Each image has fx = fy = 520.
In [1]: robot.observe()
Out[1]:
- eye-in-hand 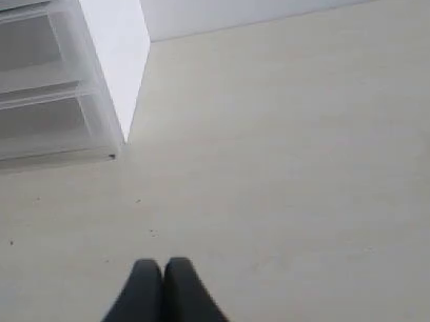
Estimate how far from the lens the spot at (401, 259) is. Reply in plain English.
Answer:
The z-distance from the camera to the spot at (401, 259) is 333 millimetres.
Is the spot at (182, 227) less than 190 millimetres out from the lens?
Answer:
No
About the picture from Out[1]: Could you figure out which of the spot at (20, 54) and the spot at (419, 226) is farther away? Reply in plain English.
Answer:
Between the spot at (20, 54) and the spot at (419, 226), the object deeper in the scene is the spot at (20, 54).
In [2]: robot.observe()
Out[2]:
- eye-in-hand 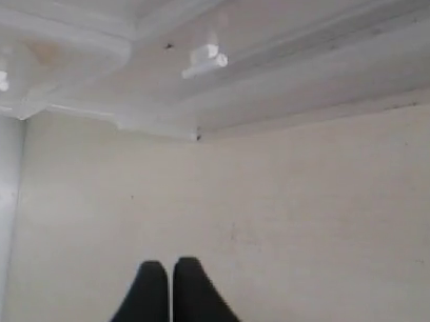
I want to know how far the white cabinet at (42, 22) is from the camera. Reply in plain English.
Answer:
By my estimate, the white cabinet at (42, 22) is 202 millimetres from the camera.
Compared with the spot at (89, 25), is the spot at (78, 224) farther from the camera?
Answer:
Yes
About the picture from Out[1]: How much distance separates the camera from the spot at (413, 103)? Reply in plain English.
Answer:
The estimated depth of the spot at (413, 103) from the camera is 464 millimetres.
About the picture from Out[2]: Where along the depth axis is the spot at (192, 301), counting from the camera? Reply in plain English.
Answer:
Looking through the camera, the spot at (192, 301) is about 94 millimetres away.
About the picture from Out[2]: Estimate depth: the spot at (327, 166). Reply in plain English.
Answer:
Relative to the camera, the spot at (327, 166) sits at a depth of 319 millimetres.
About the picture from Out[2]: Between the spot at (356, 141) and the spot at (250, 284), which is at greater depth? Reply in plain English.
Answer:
From the camera's viewpoint, the farther of the spot at (356, 141) and the spot at (250, 284) is the spot at (250, 284).
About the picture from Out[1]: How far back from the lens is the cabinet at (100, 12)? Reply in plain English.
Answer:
In camera coordinates, the cabinet at (100, 12) has a depth of 467 millimetres.
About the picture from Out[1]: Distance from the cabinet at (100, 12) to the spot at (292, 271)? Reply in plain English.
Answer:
Taking depth into account, the spot at (292, 271) and the cabinet at (100, 12) are 288 millimetres apart.
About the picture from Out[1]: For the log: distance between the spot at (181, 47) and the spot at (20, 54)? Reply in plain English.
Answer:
The segment joining the spot at (181, 47) and the spot at (20, 54) has a length of 253 millimetres.
